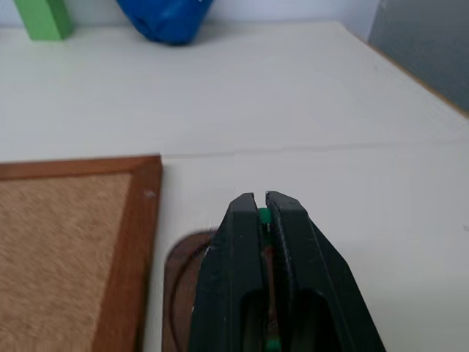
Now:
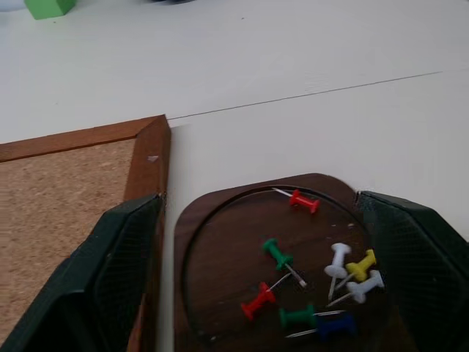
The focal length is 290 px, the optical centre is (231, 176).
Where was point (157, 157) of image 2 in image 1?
[153, 193]
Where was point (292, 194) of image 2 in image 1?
moved
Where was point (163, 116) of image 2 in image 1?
[159, 155]
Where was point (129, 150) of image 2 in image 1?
[125, 184]
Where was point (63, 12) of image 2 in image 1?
[61, 37]
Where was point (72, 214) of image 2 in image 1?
[68, 239]
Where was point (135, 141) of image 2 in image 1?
[131, 176]
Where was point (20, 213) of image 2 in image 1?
[14, 233]
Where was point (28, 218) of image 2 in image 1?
[23, 239]
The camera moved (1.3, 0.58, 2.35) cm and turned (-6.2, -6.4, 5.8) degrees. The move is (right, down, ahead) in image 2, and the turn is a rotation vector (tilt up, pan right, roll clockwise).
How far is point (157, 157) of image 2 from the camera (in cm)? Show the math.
Same point in image 1: (153, 193)
Lens distortion: small
Without the rotation = (153, 193) rotated by (6.2, 6.4, -5.8) degrees = (187, 168)
Shift in x = 187 - 157 = 30 px
Pixels from centre = 187 - 231 = -44 px
Depth = (focal length * move right - pixels from centre * move ahead) / shift = (290 * 1.3 - (-44) * 2.35) / 30 = (377 - (-103.4)) / 30 = 480.4 / 30 = 16.0 cm
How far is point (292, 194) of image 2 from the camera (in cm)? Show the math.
Same point in image 1: it moved, so can't triangulate
Estimated depth ~ 15.2 cm
